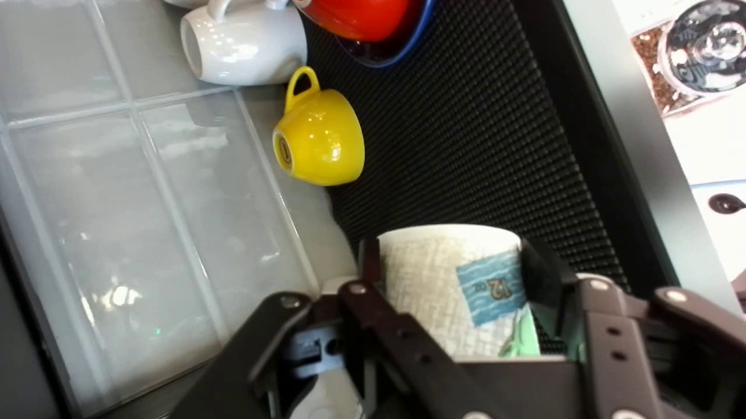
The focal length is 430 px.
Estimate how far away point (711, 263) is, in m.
0.218
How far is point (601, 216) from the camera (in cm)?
22.3
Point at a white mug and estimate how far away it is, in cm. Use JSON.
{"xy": [245, 42], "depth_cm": 40.2}
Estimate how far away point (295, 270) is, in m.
0.458
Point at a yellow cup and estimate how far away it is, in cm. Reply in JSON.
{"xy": [317, 135], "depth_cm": 38.3}
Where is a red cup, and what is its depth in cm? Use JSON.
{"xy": [363, 21], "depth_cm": 26.7}
